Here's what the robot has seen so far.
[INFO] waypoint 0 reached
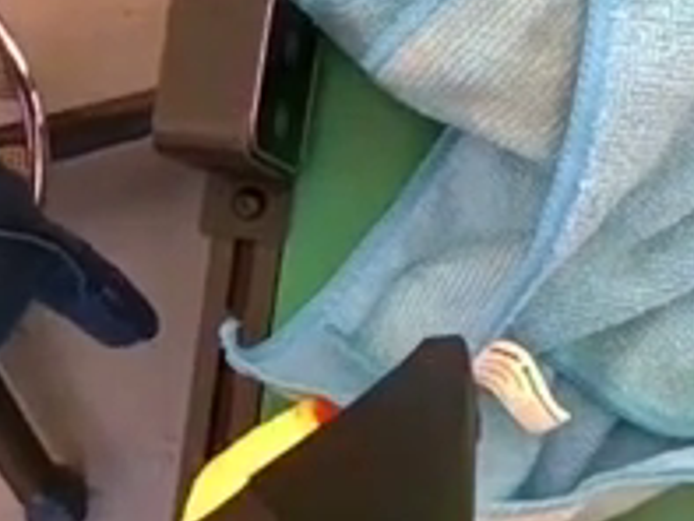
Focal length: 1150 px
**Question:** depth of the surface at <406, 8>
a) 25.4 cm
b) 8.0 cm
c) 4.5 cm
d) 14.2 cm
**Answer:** a)

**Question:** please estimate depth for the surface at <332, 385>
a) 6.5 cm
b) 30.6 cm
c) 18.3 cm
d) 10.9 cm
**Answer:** b)

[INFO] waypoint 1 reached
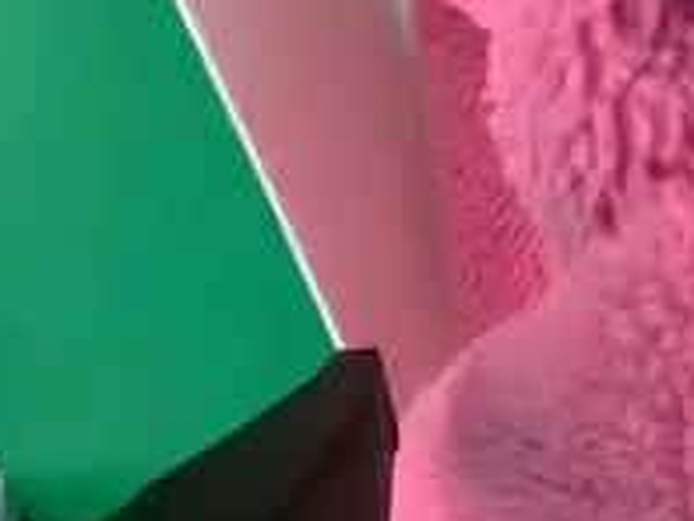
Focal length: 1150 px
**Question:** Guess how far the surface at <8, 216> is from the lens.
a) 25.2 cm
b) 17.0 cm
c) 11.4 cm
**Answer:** a)

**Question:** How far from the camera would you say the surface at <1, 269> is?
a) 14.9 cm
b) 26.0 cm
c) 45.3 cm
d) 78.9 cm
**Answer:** b)

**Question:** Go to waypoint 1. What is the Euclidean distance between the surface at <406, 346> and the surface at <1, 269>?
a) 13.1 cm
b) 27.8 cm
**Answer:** a)

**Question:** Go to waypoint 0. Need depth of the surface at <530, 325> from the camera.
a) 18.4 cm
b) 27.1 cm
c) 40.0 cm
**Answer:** b)

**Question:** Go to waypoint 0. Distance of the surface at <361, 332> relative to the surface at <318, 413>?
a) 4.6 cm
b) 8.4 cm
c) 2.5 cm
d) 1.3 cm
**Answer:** c)

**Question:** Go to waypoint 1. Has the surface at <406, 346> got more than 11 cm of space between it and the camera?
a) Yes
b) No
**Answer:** a)

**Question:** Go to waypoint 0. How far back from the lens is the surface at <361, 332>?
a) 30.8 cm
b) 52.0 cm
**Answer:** a)

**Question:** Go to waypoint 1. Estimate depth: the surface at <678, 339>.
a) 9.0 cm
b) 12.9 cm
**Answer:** a)

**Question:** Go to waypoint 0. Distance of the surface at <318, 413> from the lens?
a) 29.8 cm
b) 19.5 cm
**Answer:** a)

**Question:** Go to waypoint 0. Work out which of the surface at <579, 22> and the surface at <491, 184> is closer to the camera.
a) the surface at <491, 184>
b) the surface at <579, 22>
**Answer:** b)

